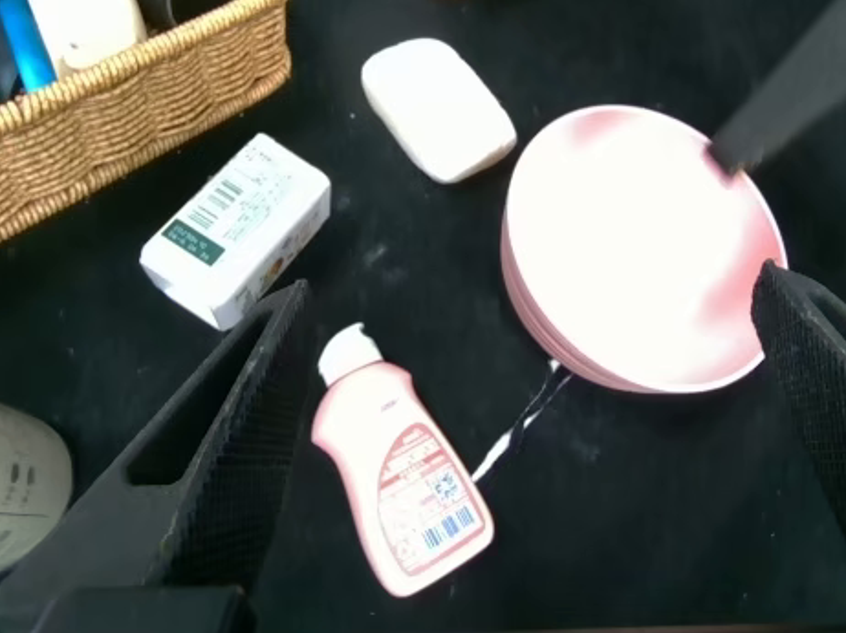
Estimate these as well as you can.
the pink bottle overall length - 11.1 cm
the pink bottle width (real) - 4.5 cm
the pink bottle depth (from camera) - 24.5 cm
